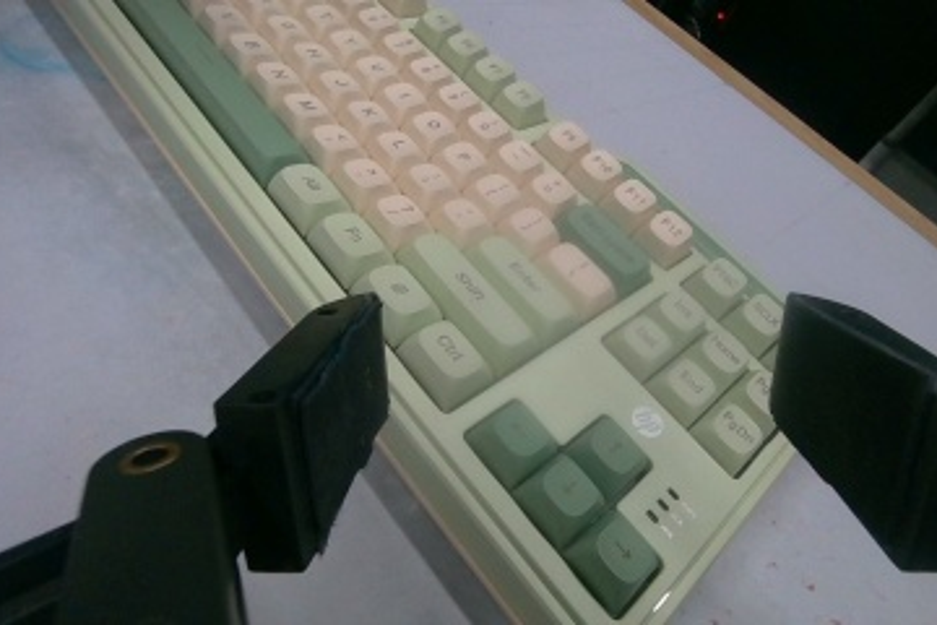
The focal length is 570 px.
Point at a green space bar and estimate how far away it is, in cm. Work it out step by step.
Pixel: (253, 134)
Edge pixels: (191, 97), (229, 66)
Size in the image = √((229 − 191)² + (97 − 66)²) = 49 px
Real size ≈ 1.7 cm
Depth = focal length × real size ÷ size in the image = 570 × 1.7 ÷ 49 = 19.8 cm
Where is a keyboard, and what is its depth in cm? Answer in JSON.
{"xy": [391, 175], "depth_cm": 19.3}
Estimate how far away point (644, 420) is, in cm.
16.7
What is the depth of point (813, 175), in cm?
38.3
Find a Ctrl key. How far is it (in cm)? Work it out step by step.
Pixel: (438, 355)
Edge pixels: (420, 332), (471, 395)
Size in the image = √((471 − 420)² + (395 − 332)²) = 81 px
Real size ≈ 2.2 cm
Depth = focal length × real size ÷ size in the image = 570 × 2.2 ÷ 81 = 15.5 cm
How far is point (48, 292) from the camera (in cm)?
15.3
